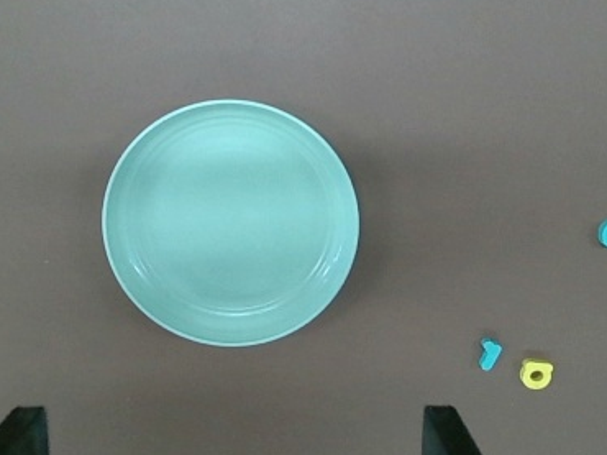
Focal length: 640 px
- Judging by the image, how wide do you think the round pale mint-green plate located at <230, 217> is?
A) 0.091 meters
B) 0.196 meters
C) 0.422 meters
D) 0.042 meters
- B
